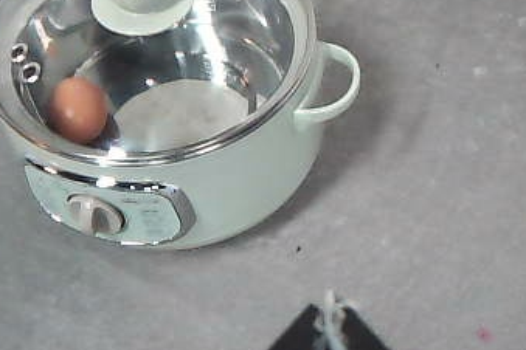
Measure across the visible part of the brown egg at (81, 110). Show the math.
Real size ≈ 4.4 cm
Edge pixels: (50, 100), (106, 118)
Size in pixels = √((106 - 50)² + (118 - 100)²) = 59 px
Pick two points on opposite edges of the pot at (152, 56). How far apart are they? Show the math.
Real size ≈ 22.4 cm
Edge pixels: (16, 148), (313, 17)
Size in pixels = √((313 - 16)² + (148 - 17)²) = 325 px
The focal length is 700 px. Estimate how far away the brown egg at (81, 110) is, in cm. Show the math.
Depth = focal length × real size / size in pixels = 700 × 4.4 / 59 = 52.2 cm
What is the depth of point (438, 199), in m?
0.583
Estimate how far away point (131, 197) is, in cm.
45.9
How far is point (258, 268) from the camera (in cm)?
54.8
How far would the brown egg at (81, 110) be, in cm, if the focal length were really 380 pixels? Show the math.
Depth = focal length × real size / size in pixels = 380 × 4.4 / 59 = 28.3 cm
